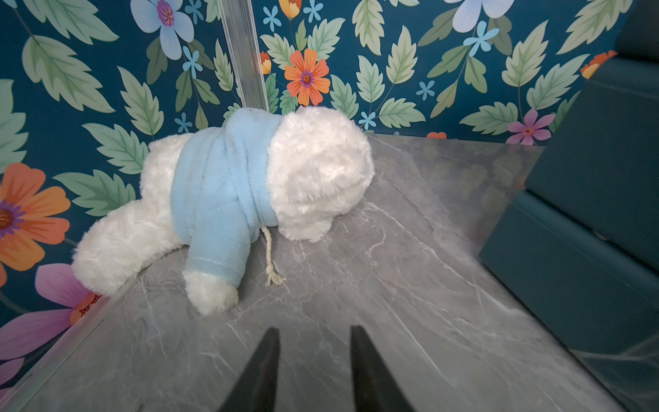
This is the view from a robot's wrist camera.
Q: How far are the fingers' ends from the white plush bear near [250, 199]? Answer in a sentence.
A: Measured from the fingertips, the white plush bear near [250, 199] is 12 cm away.
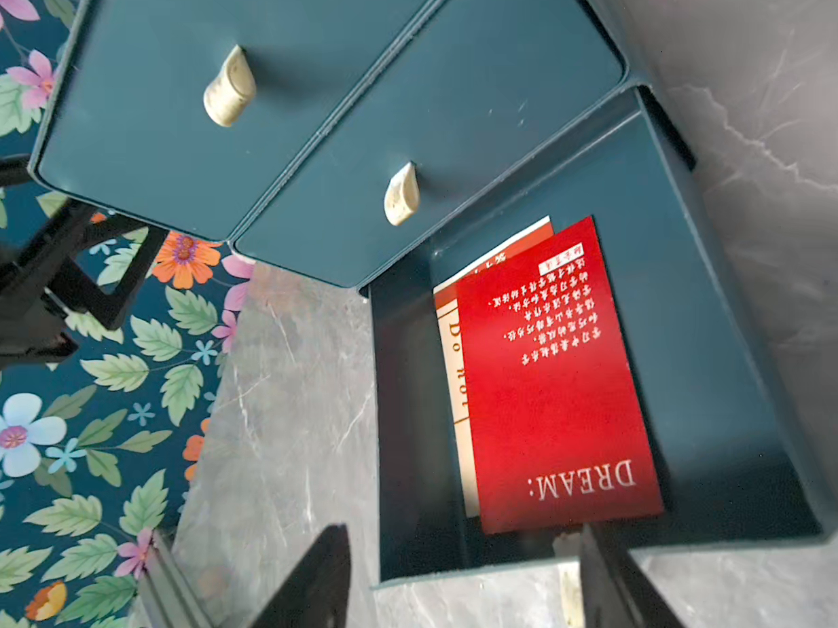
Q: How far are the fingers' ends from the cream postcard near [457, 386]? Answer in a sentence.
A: Measured from the fingertips, the cream postcard near [457, 386] is 20 cm away.
